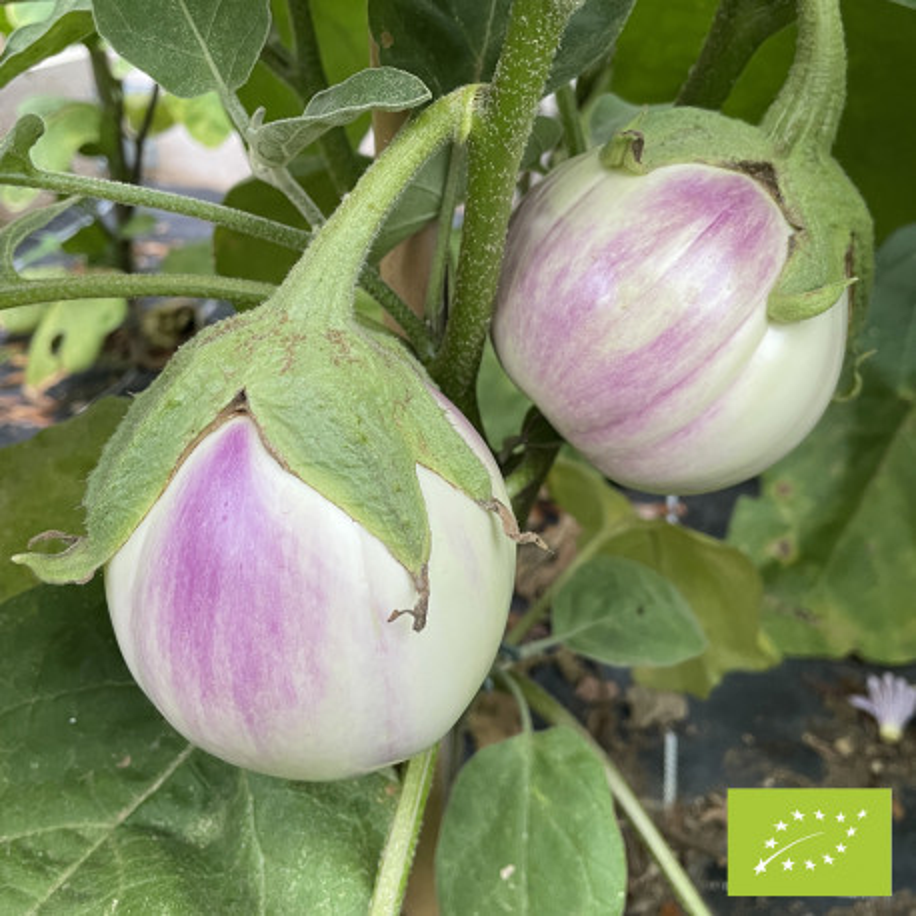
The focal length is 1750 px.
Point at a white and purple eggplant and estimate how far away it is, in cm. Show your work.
Position in the image: (305, 523)
Edges: (275, 775), (437, 103)
Size in pixels = sqrt((437 - 275)^2 + (775 - 103)^2) = 691 px
True size ≈ 15.2 cm
Depth = focal length * true size / size in pixels = 1750 * 15.2 / 691 = 38.5 cm
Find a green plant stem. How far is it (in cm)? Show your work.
Position in the image: (369, 213)
Edges: (291, 315), (465, 87)
Size in pixels = sqrt((465 - 291)^2 + (315 - 87)^2) = 287 px
True size ≈ 6.7 cm
Depth = focal length * true size / size in pixels = 1750 * 6.7 / 287 = 40.9 cm
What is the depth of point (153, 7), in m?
0.445
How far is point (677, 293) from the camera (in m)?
0.420
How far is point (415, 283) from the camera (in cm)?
56.3
